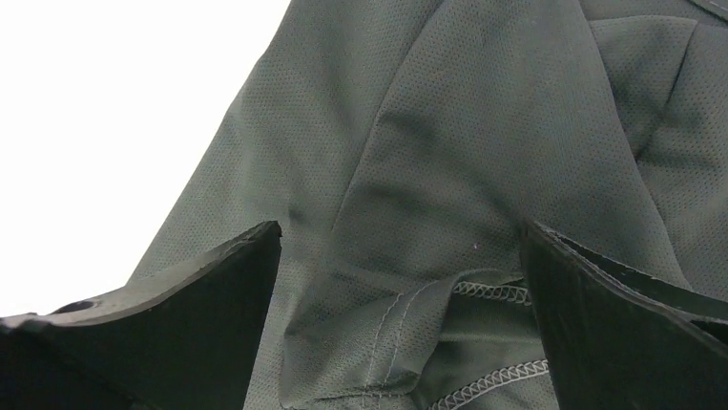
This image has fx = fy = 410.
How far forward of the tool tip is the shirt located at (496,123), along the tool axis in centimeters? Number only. 2.9
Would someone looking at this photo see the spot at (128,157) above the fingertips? yes
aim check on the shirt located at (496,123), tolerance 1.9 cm no
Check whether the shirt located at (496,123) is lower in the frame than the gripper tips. no
